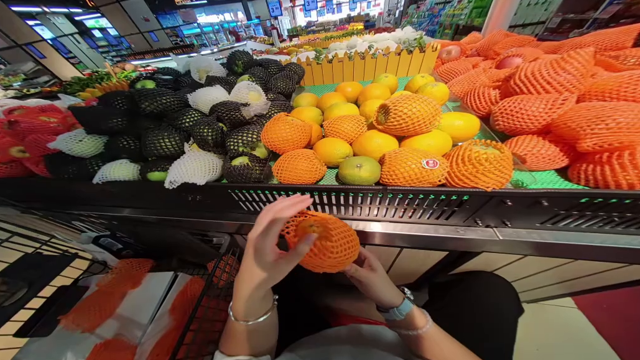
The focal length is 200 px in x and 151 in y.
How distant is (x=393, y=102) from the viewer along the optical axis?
1.039 feet

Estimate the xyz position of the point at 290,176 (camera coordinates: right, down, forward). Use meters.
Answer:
(-0.053, -0.008, 0.340)

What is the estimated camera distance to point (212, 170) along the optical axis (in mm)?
377

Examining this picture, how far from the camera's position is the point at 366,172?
1.045 ft

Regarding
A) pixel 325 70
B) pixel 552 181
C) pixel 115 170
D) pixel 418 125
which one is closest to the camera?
pixel 418 125

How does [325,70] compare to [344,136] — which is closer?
[344,136]

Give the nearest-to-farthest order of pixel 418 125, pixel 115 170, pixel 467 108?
pixel 418 125, pixel 115 170, pixel 467 108

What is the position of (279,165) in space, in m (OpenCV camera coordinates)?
(-0.075, -0.035, 0.356)

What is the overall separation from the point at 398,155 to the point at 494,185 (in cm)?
14.5

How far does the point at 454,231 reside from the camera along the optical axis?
0.416m

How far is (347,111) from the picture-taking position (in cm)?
46.7

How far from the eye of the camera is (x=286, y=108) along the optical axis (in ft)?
1.682

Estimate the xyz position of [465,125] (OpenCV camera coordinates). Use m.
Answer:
(0.273, -0.136, 0.378)

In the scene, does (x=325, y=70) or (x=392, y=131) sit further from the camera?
(x=325, y=70)

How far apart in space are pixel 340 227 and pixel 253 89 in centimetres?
46.8

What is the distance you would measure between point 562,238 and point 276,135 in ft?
1.885

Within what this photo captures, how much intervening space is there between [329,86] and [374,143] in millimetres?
360

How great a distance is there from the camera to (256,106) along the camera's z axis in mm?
440

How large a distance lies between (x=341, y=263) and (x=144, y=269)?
673mm

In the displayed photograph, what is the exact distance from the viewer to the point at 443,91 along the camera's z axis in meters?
0.473

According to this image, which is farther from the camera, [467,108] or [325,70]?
[325,70]

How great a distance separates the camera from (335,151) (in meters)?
0.371

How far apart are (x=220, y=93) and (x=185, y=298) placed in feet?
2.488
